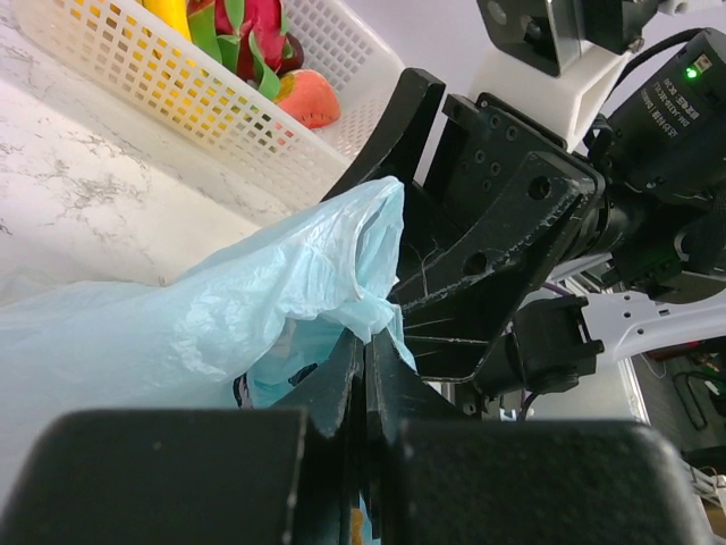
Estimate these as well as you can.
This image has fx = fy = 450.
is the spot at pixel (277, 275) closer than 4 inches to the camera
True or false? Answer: False
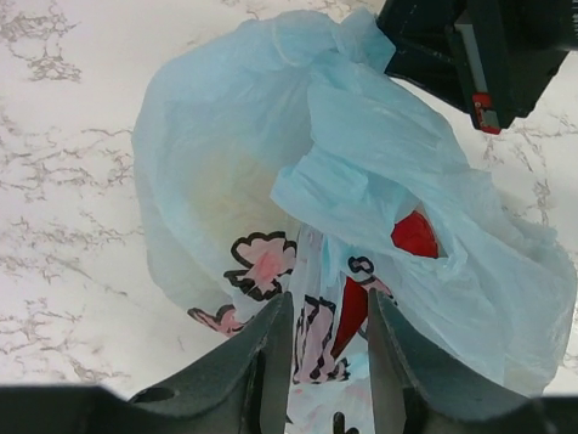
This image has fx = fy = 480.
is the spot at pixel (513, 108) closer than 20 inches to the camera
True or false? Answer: True
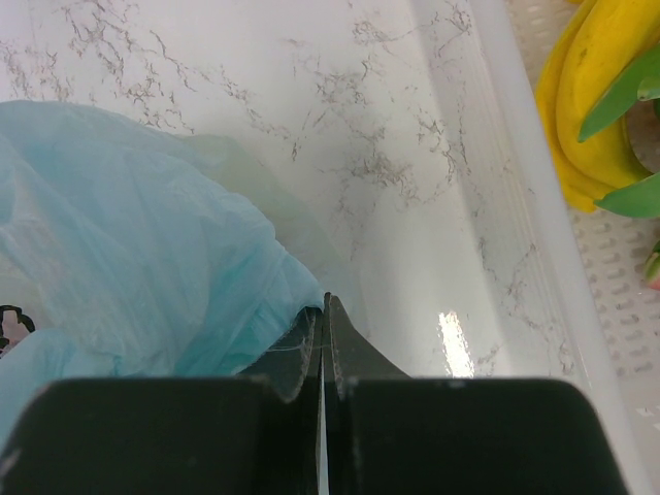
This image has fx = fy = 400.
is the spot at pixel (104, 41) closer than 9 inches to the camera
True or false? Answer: False
